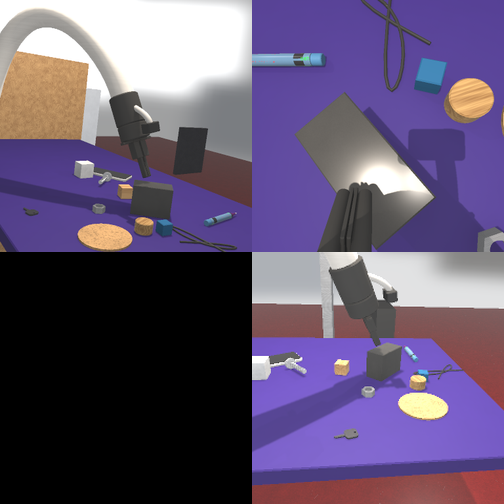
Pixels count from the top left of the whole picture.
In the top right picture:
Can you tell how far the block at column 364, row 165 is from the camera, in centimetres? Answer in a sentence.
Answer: The distance between the lens and the block at column 364, row 165 is 12.3 centimetres.
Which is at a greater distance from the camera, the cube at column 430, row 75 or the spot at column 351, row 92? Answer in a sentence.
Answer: In this photo, of the cube at column 430, row 75 and the spot at column 351, row 92, the more distant one is the spot at column 351, row 92.
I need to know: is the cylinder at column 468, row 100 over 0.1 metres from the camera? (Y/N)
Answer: Y
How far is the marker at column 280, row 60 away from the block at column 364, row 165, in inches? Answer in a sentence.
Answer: The real-world distance between the marker at column 280, row 60 and the block at column 364, row 165 is approximately 6.9 inches.
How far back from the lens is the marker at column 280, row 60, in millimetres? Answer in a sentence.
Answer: The camera is separated from the marker at column 280, row 60 by 217 millimetres.
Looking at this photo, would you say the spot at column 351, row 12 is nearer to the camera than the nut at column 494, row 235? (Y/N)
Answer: N
